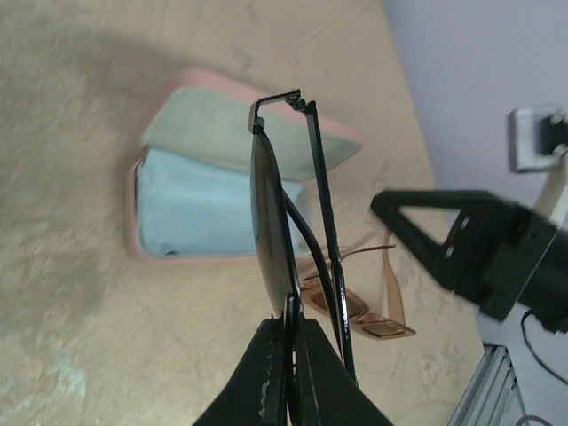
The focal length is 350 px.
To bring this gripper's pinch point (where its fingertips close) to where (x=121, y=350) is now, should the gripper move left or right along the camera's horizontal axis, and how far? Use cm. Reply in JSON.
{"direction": "left", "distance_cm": 9.7}

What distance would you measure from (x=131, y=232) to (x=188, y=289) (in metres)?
0.05

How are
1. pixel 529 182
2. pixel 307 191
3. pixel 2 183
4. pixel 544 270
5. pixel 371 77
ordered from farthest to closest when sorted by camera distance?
pixel 529 182, pixel 371 77, pixel 307 191, pixel 544 270, pixel 2 183

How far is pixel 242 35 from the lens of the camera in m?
0.33

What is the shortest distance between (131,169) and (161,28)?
0.12 metres

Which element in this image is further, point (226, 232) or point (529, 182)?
point (529, 182)

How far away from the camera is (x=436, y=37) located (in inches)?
24.49

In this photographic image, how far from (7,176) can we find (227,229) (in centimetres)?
13.5

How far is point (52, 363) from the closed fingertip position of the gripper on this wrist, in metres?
0.15

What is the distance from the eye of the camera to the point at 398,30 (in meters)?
0.66

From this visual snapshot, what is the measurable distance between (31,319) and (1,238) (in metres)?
0.04

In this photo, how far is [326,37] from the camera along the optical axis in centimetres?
43.8

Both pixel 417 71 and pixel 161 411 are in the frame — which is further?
pixel 417 71

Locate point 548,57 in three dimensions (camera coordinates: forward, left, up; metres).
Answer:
(0.526, -0.404, 0.240)

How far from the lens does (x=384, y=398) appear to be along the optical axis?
1.202ft

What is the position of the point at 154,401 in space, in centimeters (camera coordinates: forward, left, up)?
(20.6, 7.8, -11.3)

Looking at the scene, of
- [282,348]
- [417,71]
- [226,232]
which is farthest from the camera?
[417,71]

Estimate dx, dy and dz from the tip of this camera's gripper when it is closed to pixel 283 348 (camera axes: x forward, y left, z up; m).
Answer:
(-0.019, 0.002, 0.004)

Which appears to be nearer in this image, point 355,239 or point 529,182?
point 355,239

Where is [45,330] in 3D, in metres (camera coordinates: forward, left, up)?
(0.177, 0.124, -0.060)

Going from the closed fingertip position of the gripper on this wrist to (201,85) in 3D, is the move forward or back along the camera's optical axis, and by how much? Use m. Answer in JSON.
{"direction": "forward", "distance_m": 0.085}

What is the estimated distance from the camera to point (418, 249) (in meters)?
0.24

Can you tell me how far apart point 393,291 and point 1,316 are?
36.9 cm

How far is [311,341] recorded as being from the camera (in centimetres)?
7.5

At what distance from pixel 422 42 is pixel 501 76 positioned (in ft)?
0.51

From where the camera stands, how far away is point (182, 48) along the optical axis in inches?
10.89

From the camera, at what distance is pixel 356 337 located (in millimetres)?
354
